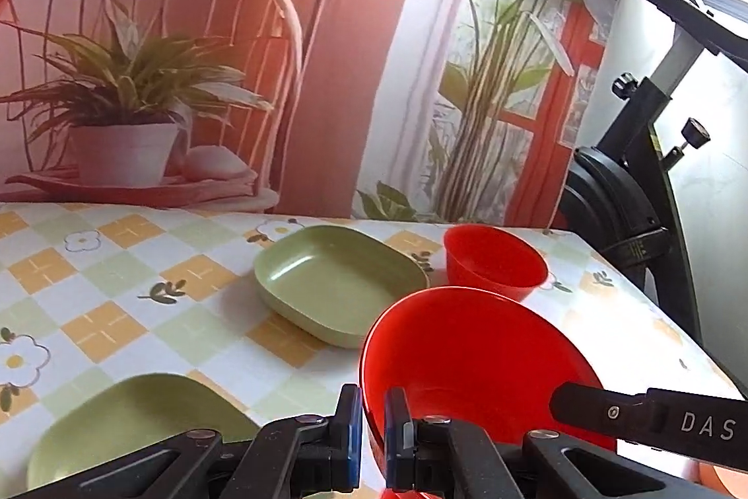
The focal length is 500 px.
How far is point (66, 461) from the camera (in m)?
0.25
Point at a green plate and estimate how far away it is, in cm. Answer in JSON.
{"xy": [138, 412], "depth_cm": 29.6}
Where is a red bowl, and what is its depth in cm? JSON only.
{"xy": [483, 257], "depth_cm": 54.0}
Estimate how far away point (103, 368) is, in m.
0.33
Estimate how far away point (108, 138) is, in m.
0.53
